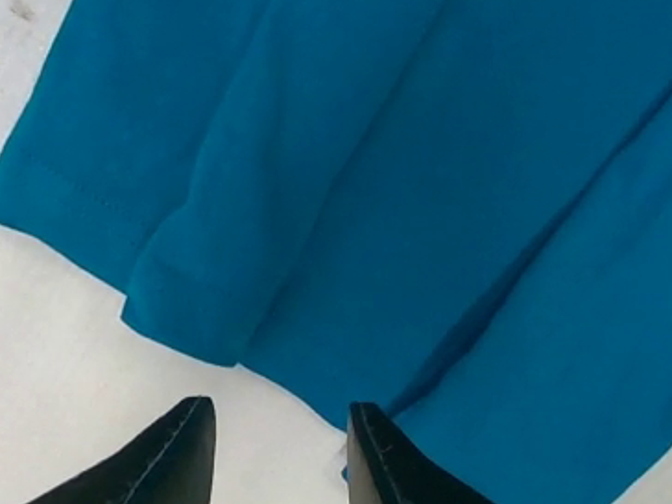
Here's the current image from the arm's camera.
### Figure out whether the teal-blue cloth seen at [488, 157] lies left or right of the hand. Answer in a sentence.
The teal-blue cloth seen at [488, 157] lies to the gripper's right.

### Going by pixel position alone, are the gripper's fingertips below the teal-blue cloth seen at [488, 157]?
Yes.

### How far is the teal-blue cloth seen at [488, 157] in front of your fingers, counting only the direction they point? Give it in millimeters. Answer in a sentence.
The forward offset of the teal-blue cloth seen at [488, 157] from the gripper's fingertips along the gripper's pointing direction is 88 millimeters.

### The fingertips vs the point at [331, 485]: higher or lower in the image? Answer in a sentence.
In the image, the fingertips appear higher than the point at [331, 485].

